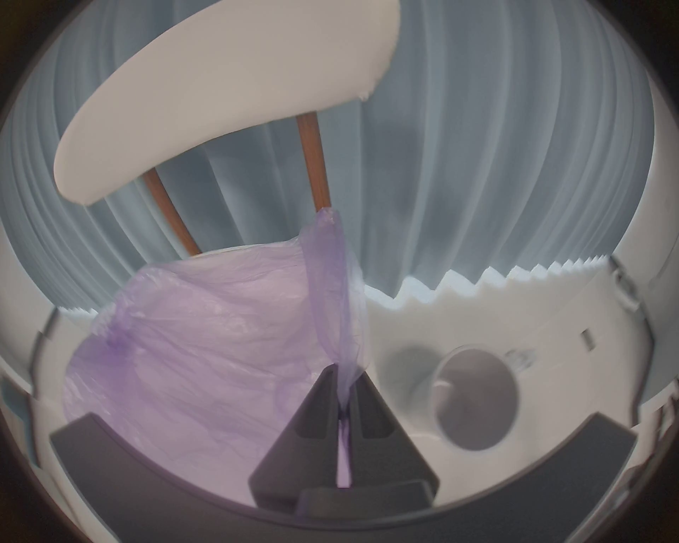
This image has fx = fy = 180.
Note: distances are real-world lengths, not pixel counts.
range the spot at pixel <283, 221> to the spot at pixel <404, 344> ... 539 mm
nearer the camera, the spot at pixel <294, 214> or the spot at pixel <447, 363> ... the spot at pixel <447, 363>
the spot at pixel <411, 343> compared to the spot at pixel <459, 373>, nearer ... the spot at pixel <459, 373>
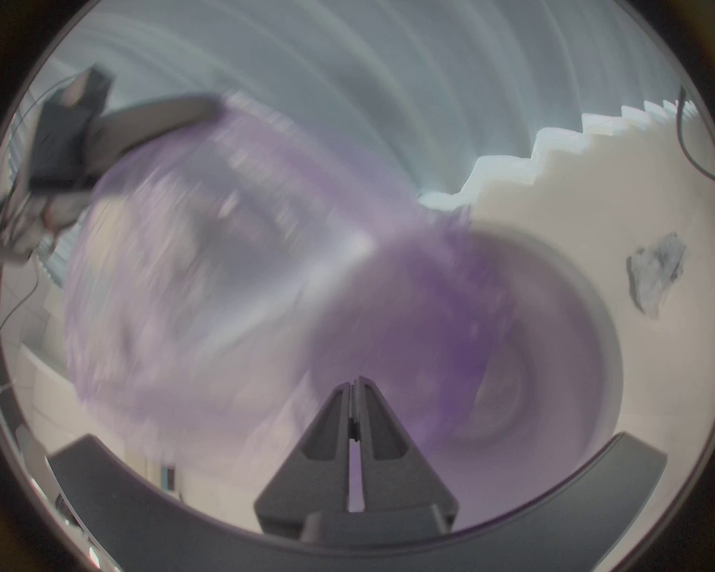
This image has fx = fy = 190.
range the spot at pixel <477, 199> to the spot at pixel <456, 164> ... 98 mm
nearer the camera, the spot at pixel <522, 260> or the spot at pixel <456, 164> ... the spot at pixel <522, 260>
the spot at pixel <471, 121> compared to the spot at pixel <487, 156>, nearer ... the spot at pixel <471, 121>
